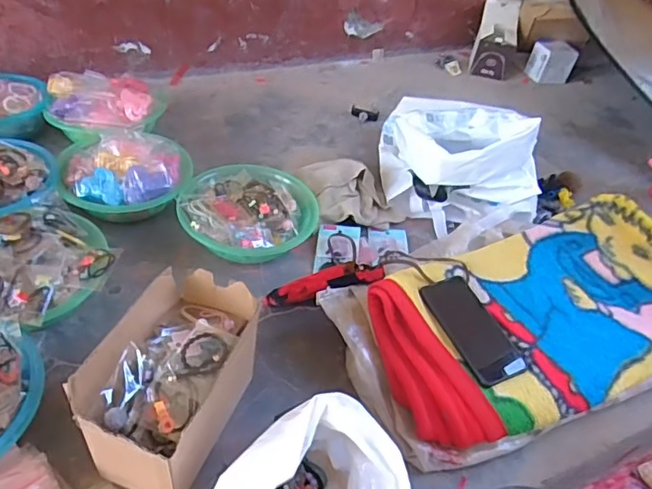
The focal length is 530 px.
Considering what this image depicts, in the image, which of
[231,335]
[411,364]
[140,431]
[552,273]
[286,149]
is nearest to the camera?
[140,431]

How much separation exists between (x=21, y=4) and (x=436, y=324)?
110.1cm

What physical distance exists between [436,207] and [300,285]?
0.411 meters

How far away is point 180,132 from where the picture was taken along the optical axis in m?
1.187

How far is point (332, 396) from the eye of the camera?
1.950ft

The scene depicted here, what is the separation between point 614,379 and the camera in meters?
0.766

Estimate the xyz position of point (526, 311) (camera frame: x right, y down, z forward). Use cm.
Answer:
(29.9, 10.1, 81.0)

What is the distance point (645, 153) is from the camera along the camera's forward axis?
149.1 cm

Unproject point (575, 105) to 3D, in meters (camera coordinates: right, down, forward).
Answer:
(0.774, -0.430, 1.689)

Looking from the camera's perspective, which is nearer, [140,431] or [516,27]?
[140,431]

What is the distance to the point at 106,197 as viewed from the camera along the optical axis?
2.896 feet

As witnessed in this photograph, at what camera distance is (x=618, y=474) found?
942 millimetres

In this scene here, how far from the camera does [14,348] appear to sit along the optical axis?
63.3 cm

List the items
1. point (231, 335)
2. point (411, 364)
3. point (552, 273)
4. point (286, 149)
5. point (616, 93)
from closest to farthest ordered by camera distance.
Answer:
point (231, 335) < point (411, 364) < point (552, 273) < point (286, 149) < point (616, 93)

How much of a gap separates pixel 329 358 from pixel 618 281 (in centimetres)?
48.0

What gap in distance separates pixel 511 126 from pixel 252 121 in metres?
0.587

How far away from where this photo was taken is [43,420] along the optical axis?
65.2cm

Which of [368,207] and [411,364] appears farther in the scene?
[368,207]

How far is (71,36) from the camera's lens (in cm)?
120.1

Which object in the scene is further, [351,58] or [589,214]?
[351,58]

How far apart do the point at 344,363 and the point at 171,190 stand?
1.398 feet

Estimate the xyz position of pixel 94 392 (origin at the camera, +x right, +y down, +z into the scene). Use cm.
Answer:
(-23.6, 15.0, 52.9)

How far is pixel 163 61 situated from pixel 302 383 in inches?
37.99
